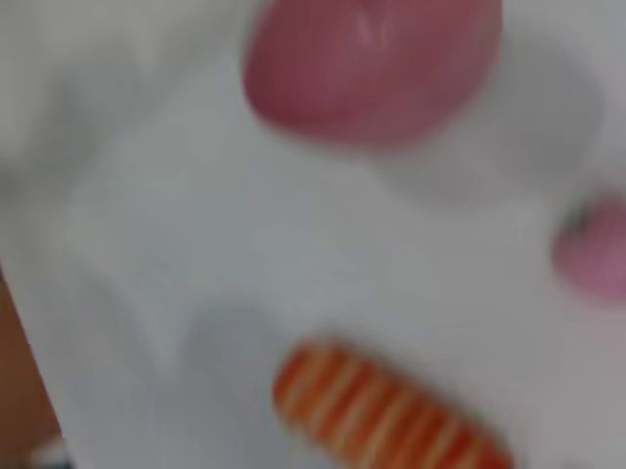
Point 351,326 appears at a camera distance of 0.387 m.
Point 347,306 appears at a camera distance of 0.394 m.
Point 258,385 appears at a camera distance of 0.389 m.
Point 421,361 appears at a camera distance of 0.367 m.
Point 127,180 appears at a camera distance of 0.485 m.
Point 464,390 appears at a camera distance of 0.353 m.
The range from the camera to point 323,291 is 0.402 m.
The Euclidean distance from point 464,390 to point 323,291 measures 0.111 m.
